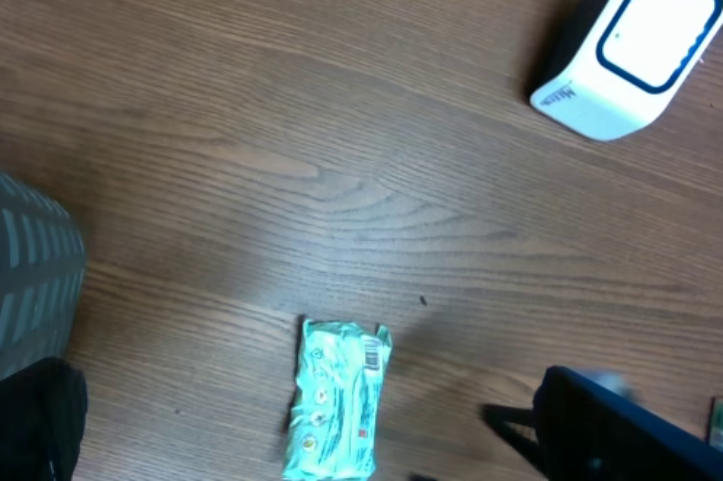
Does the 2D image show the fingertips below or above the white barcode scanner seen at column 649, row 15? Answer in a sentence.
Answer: The fingertips appear below the white barcode scanner seen at column 649, row 15 in the 2D image.
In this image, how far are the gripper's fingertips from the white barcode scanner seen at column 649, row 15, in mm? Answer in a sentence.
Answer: The straight-line distance between the gripper tips and the white barcode scanner seen at column 649, row 15 is 417 mm.
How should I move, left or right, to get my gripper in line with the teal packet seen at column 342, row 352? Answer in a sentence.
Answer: Compared with the jaws, the teal packet seen at column 342, row 352 is off to the right.
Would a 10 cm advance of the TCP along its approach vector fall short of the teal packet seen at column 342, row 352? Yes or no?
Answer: yes
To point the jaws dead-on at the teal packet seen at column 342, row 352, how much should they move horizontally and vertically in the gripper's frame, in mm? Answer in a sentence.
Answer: To line the gripper up with the teal packet seen at column 342, row 352 in its own frame, it should move 30 mm right and 184 mm down.
